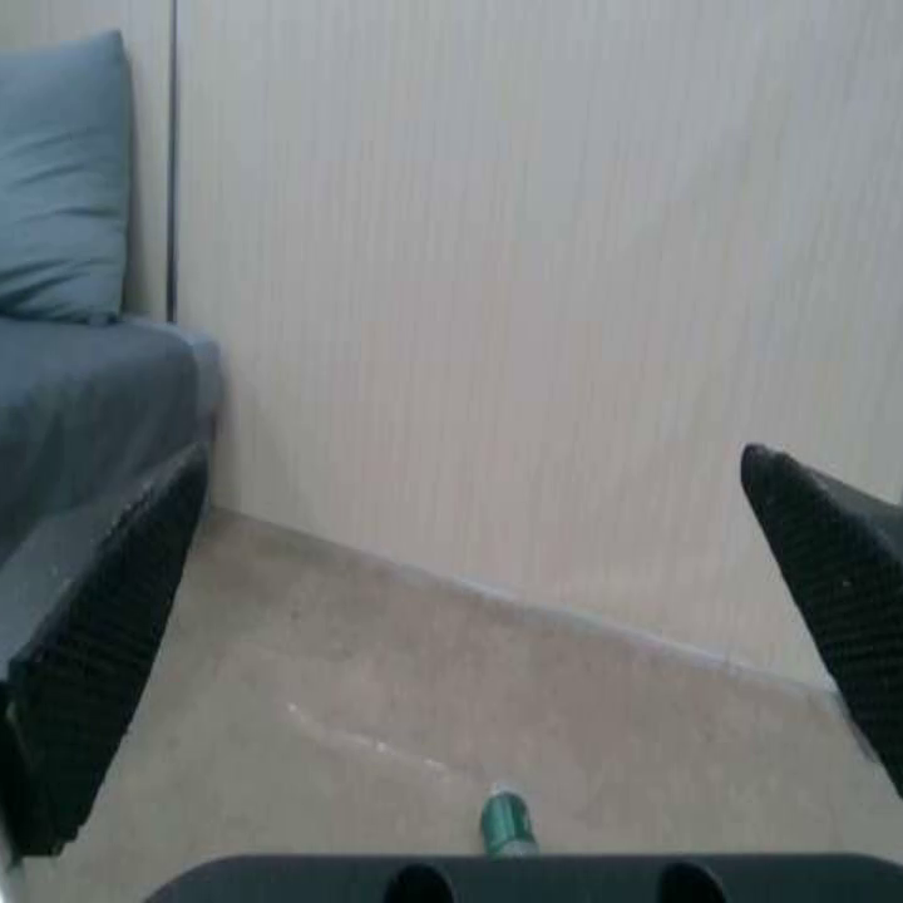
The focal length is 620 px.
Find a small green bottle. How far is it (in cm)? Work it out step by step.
Pixel: (507, 832)
Opposite edges: (480, 826), (528, 815)
Span in pixels = √((528 - 480)² + (826 - 815)²) = 49 px
Actual span ≈ 4.9 cm
Depth = focal length · actual span / span in pixels = 620 · 4.9 / 49 = 62.0 cm
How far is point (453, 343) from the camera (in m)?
1.090
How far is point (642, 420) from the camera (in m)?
1.018
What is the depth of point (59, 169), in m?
1.086
